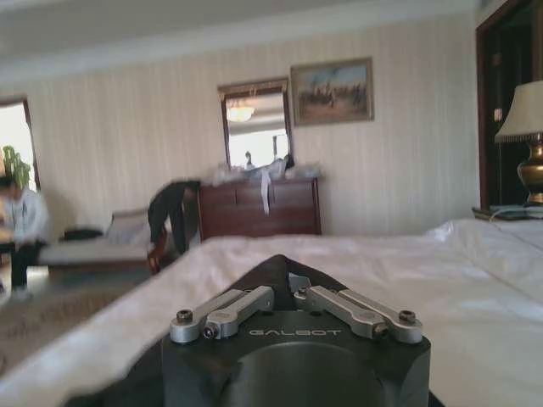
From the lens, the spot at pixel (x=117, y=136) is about 379.7 cm away.
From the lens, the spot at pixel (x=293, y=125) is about 344.9 cm away.
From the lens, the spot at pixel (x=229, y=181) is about 318.3 cm away.
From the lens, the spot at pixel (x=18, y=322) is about 248.6 cm away.
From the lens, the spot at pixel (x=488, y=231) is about 116.0 cm away.
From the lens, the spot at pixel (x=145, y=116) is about 371.9 cm away.
